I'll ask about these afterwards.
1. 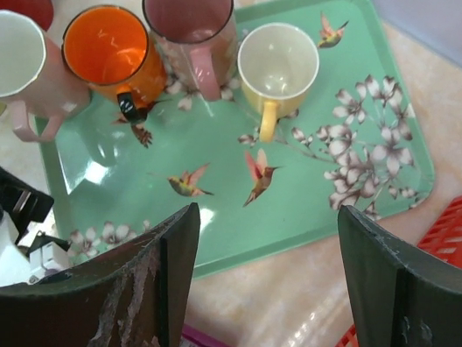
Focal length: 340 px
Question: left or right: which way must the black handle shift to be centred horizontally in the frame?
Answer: Right.

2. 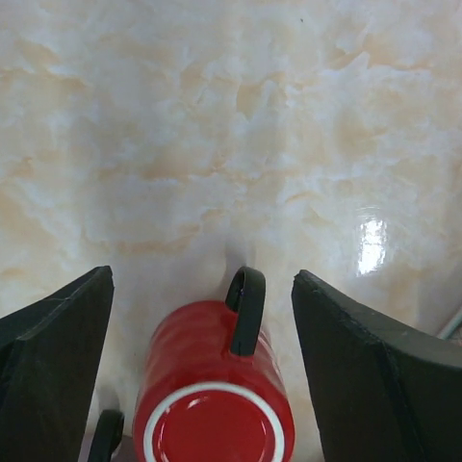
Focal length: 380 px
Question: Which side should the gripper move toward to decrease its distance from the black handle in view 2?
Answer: Left.

